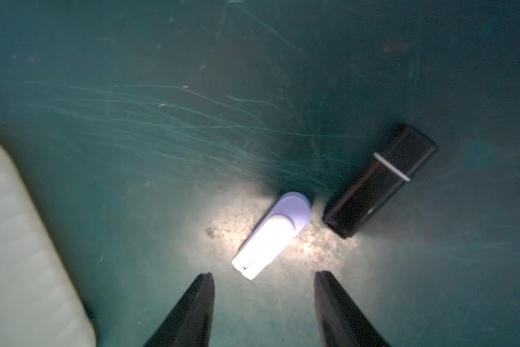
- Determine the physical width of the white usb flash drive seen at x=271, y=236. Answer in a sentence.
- The white usb flash drive seen at x=271, y=236 is roughly 2.0 cm across.
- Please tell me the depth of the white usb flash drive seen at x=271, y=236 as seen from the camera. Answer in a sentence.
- Seen from the camera, the white usb flash drive seen at x=271, y=236 lies at a depth of 12.1 cm.
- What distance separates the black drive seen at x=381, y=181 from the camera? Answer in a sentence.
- Looking through the camera, the black drive seen at x=381, y=181 is about 9.9 cm away.
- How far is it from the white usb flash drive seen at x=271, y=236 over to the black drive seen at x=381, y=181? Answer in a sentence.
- The white usb flash drive seen at x=271, y=236 and the black drive seen at x=381, y=181 sit about 6.2 cm from each other.
